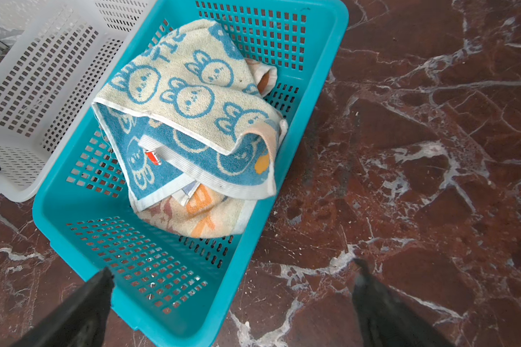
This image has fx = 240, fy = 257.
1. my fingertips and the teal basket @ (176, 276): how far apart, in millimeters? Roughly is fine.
Distance is 181 millimeters.
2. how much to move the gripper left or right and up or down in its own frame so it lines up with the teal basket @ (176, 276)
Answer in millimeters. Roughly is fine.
Move 51 millimeters left and 138 millimeters down.
